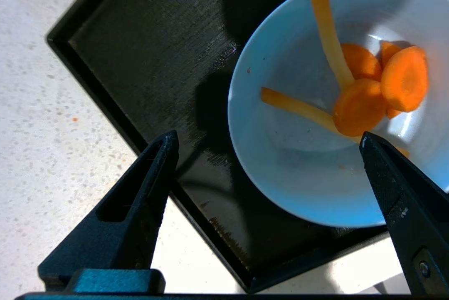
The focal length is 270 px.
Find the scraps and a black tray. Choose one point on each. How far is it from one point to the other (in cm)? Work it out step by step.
Scraps: pixel (363, 91), depth ≈ 13.6 cm
Black tray: pixel (139, 70), depth ≈ 17.6 cm
Difference across the image ≈ 13.1 cm
Depth difference = 17.6 - 13.6 = 4.0 cm
Total distance = √(difference across the image² + depth difference²) = √(13.1² + 4.0²) = 13.7 cm
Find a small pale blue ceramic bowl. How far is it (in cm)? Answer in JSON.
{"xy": [314, 183], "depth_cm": 17.1}
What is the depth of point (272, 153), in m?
0.172
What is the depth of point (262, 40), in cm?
12.9
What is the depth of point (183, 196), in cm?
20.3
